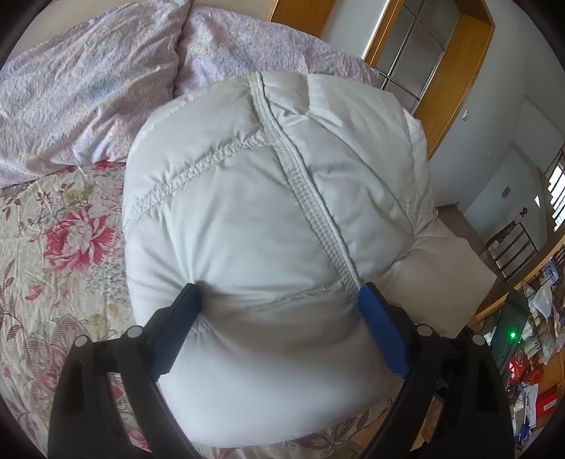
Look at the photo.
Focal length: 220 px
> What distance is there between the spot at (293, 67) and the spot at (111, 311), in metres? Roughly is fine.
Just about 0.52 m.
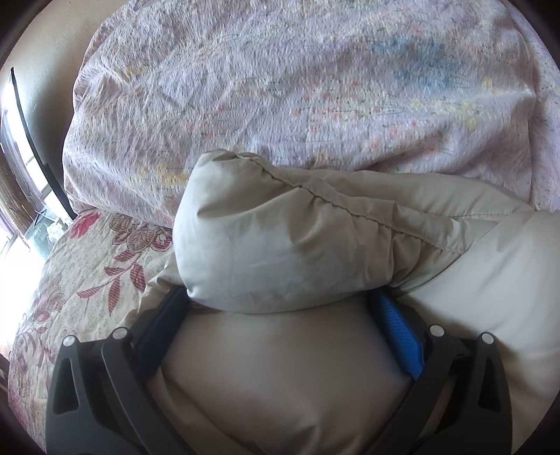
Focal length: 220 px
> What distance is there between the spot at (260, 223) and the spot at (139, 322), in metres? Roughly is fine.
Just about 0.07 m.
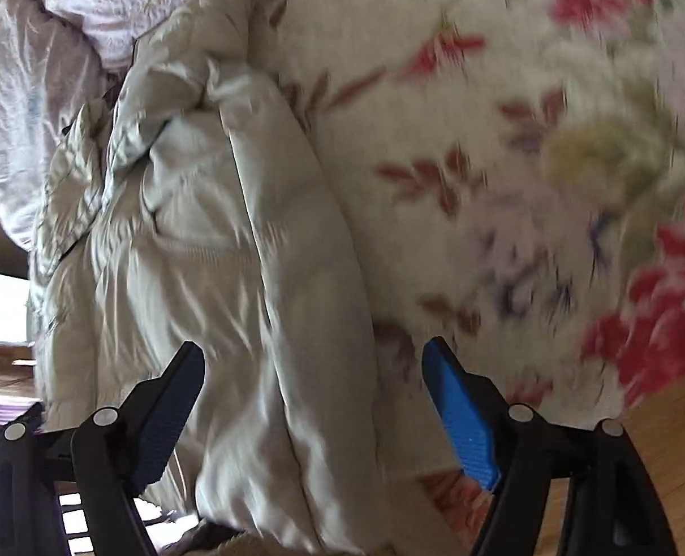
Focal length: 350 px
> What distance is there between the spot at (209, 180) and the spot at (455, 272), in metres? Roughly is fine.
Just about 0.12 m.
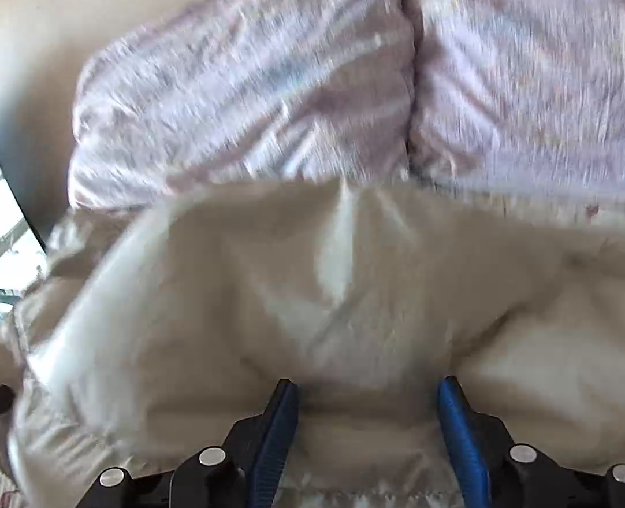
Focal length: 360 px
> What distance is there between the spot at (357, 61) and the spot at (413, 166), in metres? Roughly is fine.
Just about 0.14 m.
